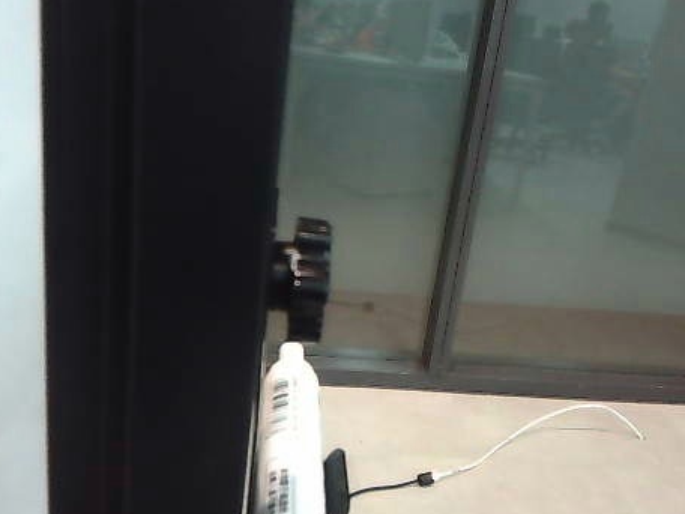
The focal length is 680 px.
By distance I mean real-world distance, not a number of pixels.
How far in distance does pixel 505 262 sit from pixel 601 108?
17.41 inches

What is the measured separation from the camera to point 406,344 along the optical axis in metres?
1.880

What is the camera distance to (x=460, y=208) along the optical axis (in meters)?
1.706

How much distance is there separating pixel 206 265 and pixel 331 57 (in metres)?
1.552

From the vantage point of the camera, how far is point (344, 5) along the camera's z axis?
1545 millimetres

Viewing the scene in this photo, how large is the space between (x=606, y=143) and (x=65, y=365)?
1.756 metres

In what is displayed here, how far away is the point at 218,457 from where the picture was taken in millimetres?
114

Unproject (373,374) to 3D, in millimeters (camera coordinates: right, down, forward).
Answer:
(85, 324, 1860)

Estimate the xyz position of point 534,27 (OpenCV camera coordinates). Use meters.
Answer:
(0.439, -0.524, 1.581)

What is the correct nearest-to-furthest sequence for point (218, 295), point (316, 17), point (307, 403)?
point (218, 295), point (307, 403), point (316, 17)

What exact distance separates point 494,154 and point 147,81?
1.657 meters

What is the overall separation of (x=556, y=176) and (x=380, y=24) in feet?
1.888

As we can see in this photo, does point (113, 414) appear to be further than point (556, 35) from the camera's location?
No

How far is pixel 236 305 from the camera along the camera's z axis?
0.105 m

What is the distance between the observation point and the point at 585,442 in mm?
1733

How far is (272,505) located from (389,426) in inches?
64.30

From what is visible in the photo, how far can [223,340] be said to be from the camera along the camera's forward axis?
0.107m

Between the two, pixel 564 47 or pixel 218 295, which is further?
pixel 564 47

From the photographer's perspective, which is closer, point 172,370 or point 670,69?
point 172,370

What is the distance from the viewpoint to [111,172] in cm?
10.0

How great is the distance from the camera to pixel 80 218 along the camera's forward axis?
105mm

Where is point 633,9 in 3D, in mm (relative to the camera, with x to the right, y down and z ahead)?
(668, -567, 1583)

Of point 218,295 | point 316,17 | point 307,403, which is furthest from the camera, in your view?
point 316,17
